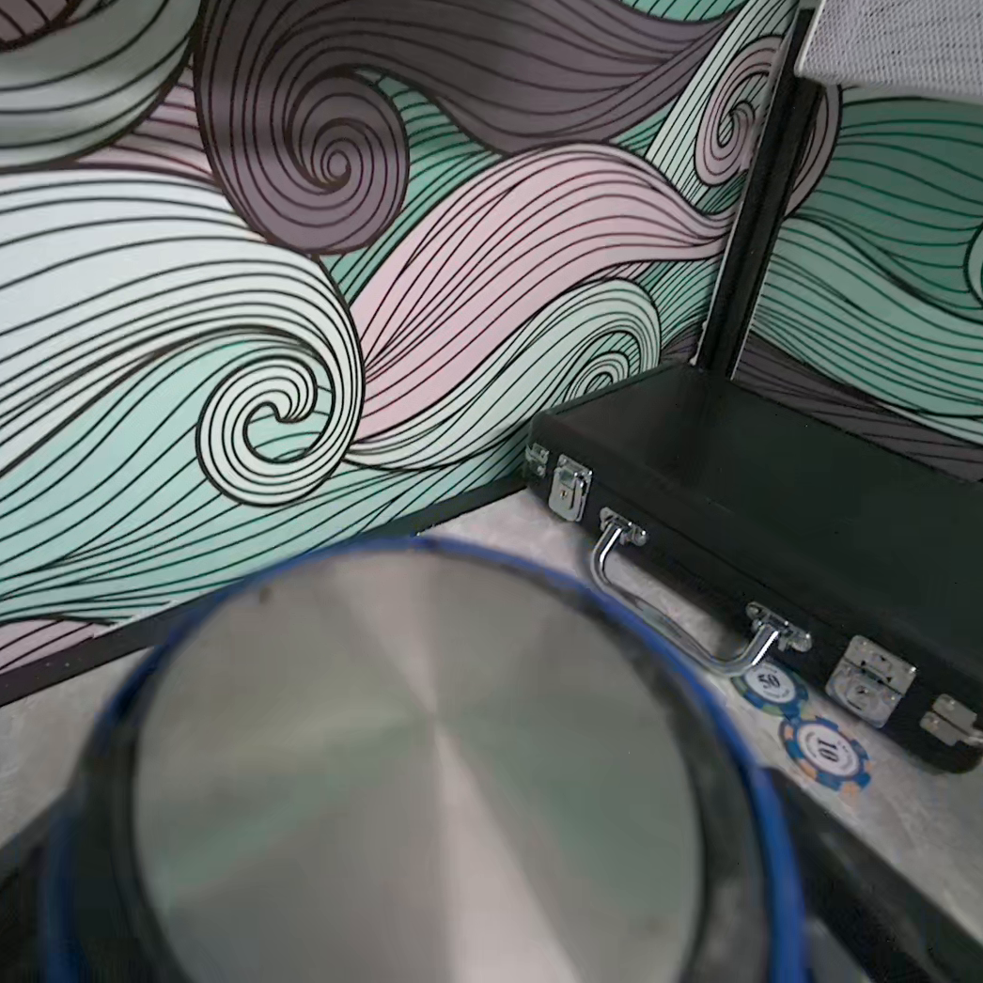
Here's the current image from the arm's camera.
Q: how far sideways is the black case seen at (793, 519) from the tool tip
Tell me briefly.
A: Probably 221 millimetres to the right.
Q: find the forward offset of the black case seen at (793, 519) from the fingertips along the tool axis
Tell me briefly.
A: Estimated 255 millimetres.
